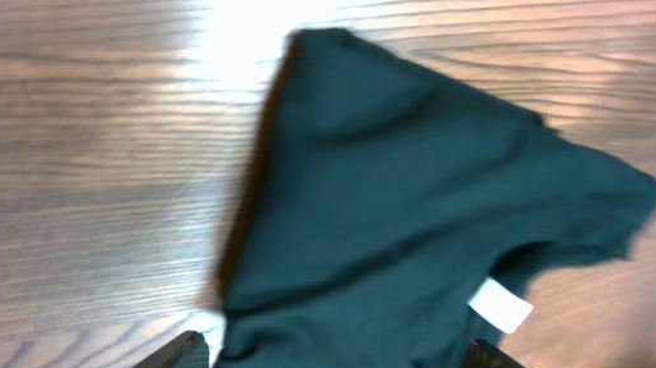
Seen from the camera, of the small white label and the black cloth the further one is the small white label.
distance from the small white label at (497,304) to the black cloth at (429,194) is roughly 103mm
